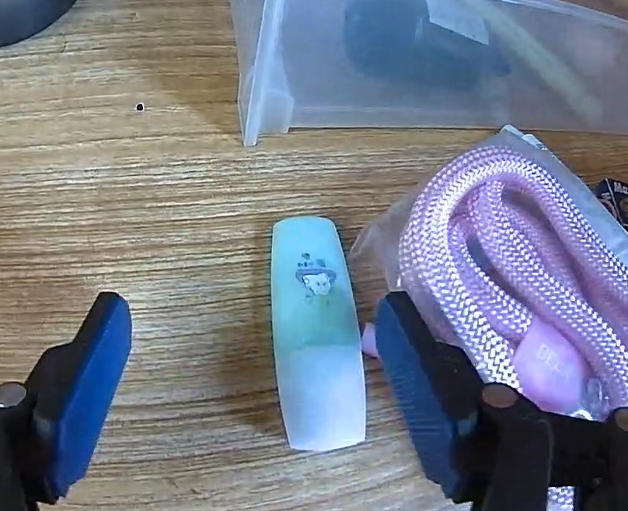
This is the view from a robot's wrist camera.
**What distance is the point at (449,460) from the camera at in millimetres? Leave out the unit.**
73

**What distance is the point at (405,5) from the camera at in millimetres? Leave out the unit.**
131

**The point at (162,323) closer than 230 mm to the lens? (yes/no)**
Yes.

